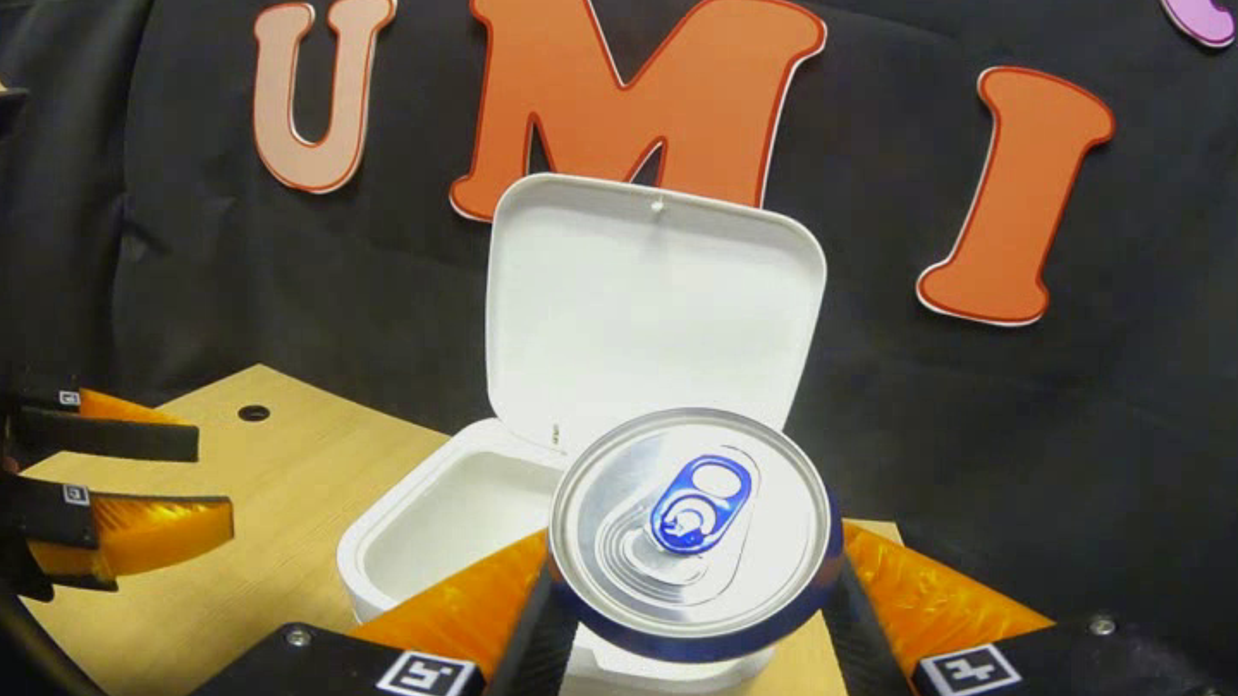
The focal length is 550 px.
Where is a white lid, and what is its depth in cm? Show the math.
Location: (652, 284)
Opposite edges: (489, 302), (808, 346)
Span in pixels = sqrt((808 - 489)^2 + (346 - 302)^2) = 322 px
Real span ≈ 18.9 cm
Distance = focal length * real span / span in pixels = 550 * 18.9 / 322 = 32.3 cm
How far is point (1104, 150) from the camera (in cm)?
40.8
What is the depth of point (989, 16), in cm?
38.7
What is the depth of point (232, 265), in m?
0.687
